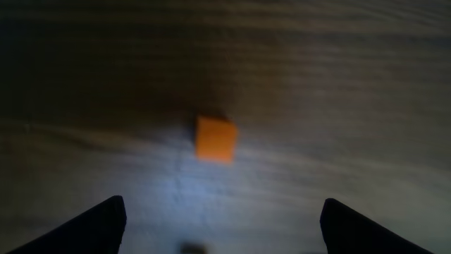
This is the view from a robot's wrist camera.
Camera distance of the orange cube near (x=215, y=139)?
Approx. 6.2 in
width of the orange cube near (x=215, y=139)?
Approx. 1.1 in
